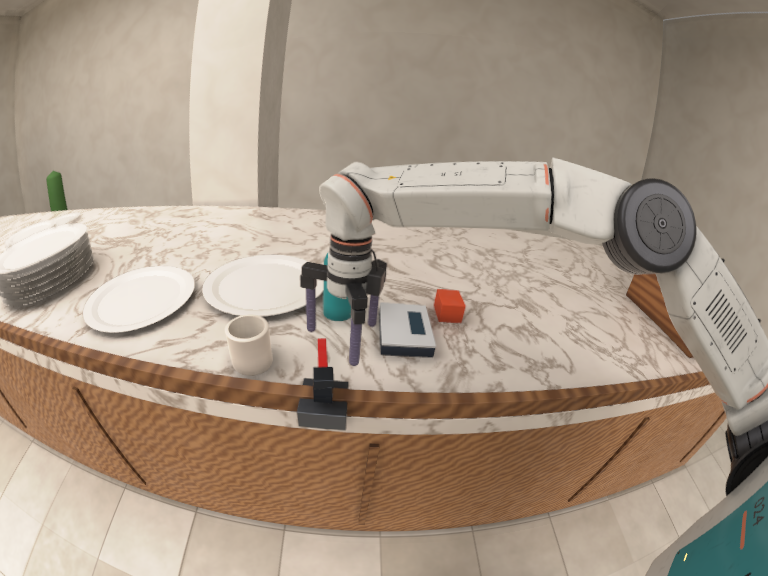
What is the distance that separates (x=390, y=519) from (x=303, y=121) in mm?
3466

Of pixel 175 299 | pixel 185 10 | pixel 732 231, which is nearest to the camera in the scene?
pixel 175 299

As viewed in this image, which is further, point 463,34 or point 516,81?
point 516,81

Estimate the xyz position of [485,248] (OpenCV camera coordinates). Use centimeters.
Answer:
(48.5, -18.9, 149.9)

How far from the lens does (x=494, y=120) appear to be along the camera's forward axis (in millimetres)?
3119

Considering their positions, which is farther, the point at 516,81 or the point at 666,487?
the point at 516,81

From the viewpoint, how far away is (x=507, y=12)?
2470 millimetres

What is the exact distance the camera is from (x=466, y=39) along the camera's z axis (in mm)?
2664

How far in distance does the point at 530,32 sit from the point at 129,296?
13.623ft

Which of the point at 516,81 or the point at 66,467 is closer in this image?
the point at 66,467

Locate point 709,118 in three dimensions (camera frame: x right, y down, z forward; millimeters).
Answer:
(3926, -2045, 2106)

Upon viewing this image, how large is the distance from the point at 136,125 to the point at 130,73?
0.71 metres

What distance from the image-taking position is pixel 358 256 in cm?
46.6

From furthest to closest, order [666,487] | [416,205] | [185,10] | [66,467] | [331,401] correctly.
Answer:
[185,10]
[666,487]
[66,467]
[331,401]
[416,205]

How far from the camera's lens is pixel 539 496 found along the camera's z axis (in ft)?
3.34

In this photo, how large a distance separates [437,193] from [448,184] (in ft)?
0.06

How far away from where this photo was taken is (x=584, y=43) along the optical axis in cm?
256.7

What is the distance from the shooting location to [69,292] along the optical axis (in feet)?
2.57

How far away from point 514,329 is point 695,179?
4.08m

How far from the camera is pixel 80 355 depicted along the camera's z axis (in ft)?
1.70

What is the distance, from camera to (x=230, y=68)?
136.1 centimetres

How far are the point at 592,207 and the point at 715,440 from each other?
284.6cm

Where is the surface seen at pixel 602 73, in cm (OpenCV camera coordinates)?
(267.3, -262.4, 273.5)
